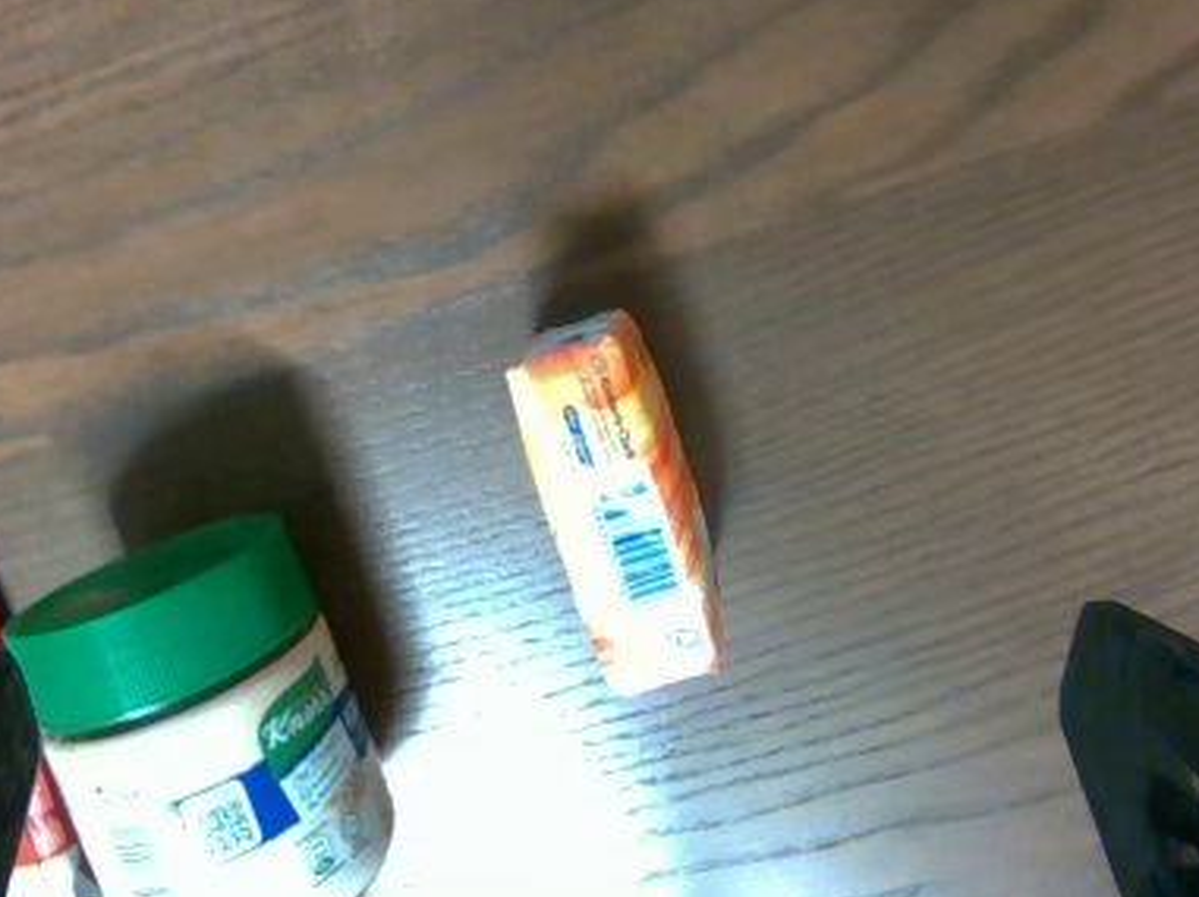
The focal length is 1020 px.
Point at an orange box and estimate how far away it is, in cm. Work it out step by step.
Pixel: (599, 429)
Edges: (552, 526), (690, 482)
Size in the image = √((690 − 552)² + (526 − 482)²) = 145 px
Actual size ≈ 3.0 cm
Depth = focal length × actual size / size in the image = 1020 × 3.0 / 145 = 21.1 cm
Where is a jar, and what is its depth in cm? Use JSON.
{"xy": [206, 741], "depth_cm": 20.9}
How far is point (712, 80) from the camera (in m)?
0.249
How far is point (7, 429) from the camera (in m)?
0.271
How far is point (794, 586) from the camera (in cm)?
26.2
